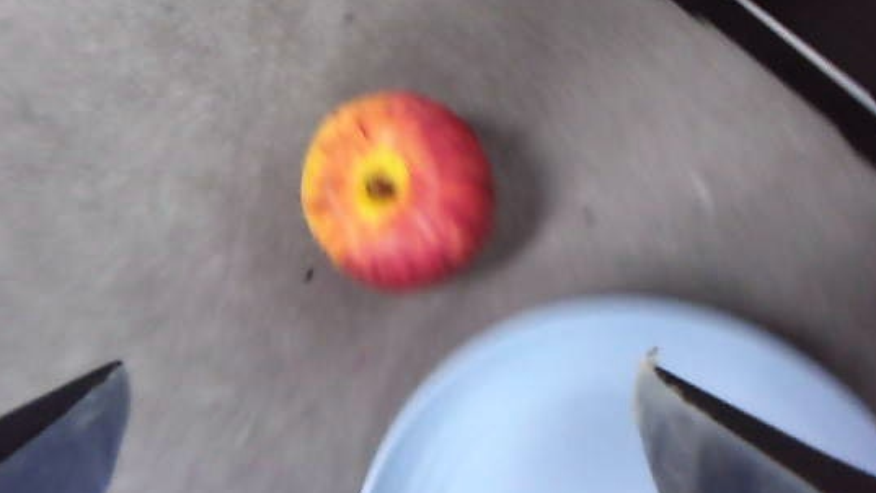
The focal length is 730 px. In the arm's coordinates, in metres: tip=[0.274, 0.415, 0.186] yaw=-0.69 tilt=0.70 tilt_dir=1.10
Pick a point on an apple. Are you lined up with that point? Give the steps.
Apple: pixel (398, 193)
Spot straight below the gripper: (457, 429)
Offset right in the image ≈ -0.015 m
Offset up in the image ≈ 0.077 m
Image right, in the arm's axes = (cos(yaw), sin(yaw)) = (cos(-0.69), sin(-0.69)) = (0.771, -0.637)
Image up, in the arm's axes = (-sin(yaw), cos(yaw)) = (0.637, 0.771)
Move = offset right · image right + offset up · image up = -0.015 · (0.771, -0.637) + 0.077 · (0.637, 0.771) = (0.037, 0.069) m
Target = tip + move = (0.274, 0.415) + (0.037, 0.069) = (0.311, 0.484) m
Length of the move = √(0.037² + 0.069²) = 0.078 m
Lined up (within 0.02 m)? 0.078 ≥ 0.02, so no
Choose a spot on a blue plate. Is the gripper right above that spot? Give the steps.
Blue plate: pixel (511, 490)
Spot straight below the gripper: (457, 429)
Offset right in the image ≈ 0.019 m
Offset up in the image ≈ -0.021 m
Image right, in the arm's axes = (cos(yaw), sin(yaw)) = (cos(-0.69), sin(-0.69)) = (0.771, -0.637)
Image up, in the arm's axes = (-sin(yaw), cos(yaw)) = (0.637, 0.771)
Move = offset right · image right + offset up · image up = 0.019 · (0.771, -0.637) + (-0.021) · (0.637, 0.771) = (0.001, -0.028) m
Target = tip + move = (0.274, 0.415) + (0.001, -0.028) = (0.275, 0.387) m
Length of the move = √(0.001² + (-0.028)²) = 0.028 m
Lined up (within 0.02 m)? 0.028 ≥ 0.02, so no
